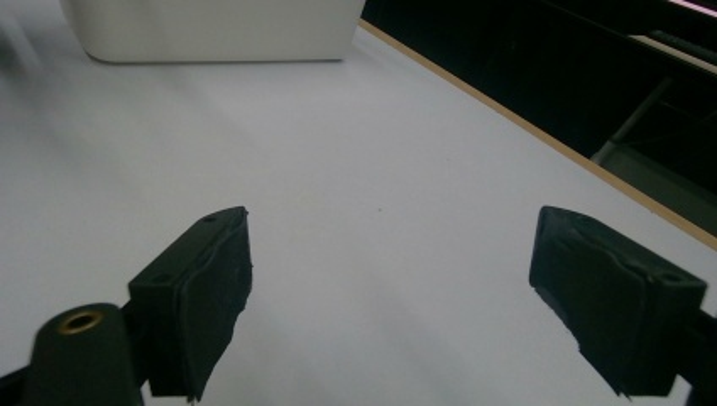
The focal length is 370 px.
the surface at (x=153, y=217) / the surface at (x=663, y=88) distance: 169.7 centimetres
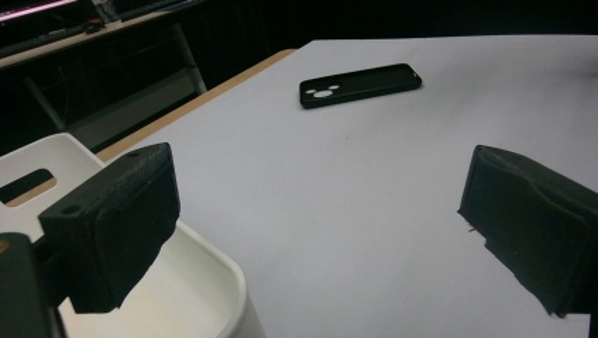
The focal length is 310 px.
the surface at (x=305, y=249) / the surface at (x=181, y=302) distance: 9.4 centimetres
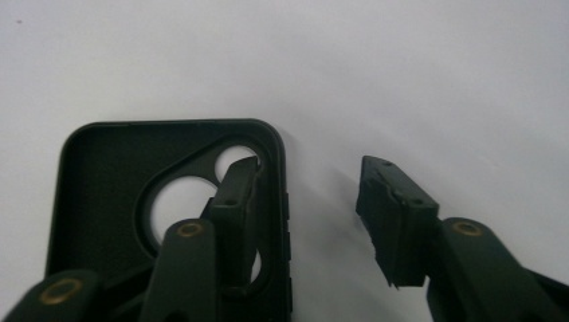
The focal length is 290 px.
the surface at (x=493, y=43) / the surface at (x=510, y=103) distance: 3.0 centimetres
